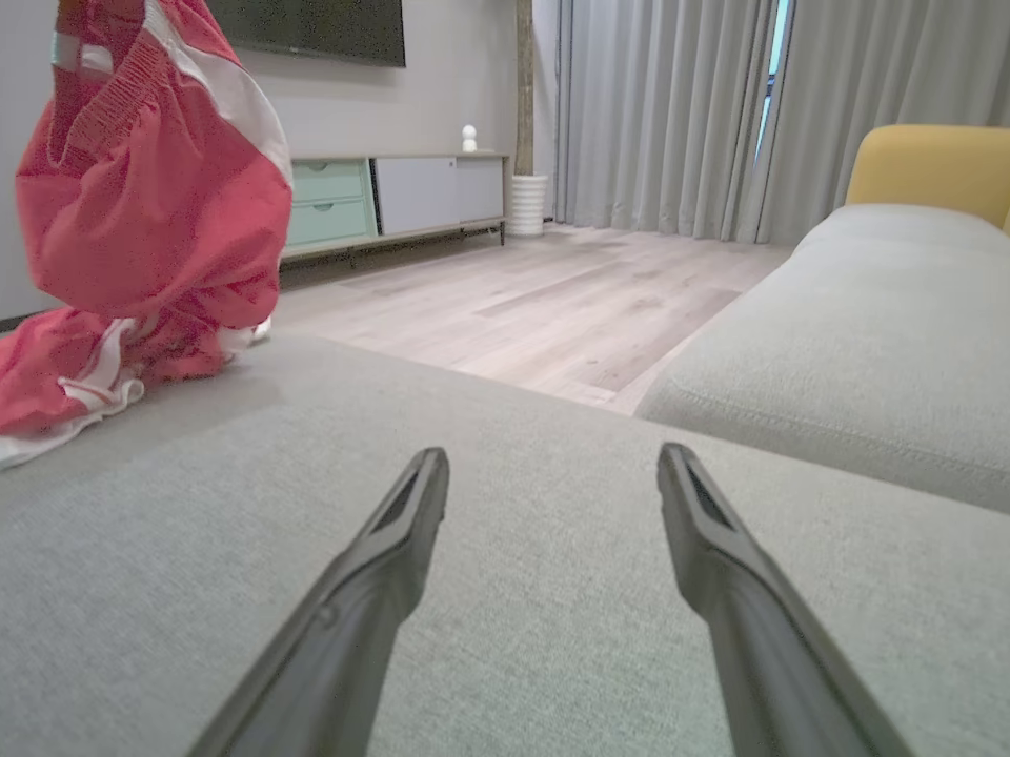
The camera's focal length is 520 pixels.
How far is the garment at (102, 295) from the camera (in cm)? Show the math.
Physical span ≈ 28.2 cm
Endpoints: (24, 460), (224, 40)
Apparent span = √((224 − 24)² + (460 − 40)²) = 465 px
Depth = focal length × physical span ÷ apparent span = 520 × 28.2 ÷ 465 = 31.5 cm
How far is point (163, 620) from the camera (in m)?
0.188
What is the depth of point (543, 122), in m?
3.568
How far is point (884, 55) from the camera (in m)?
2.606
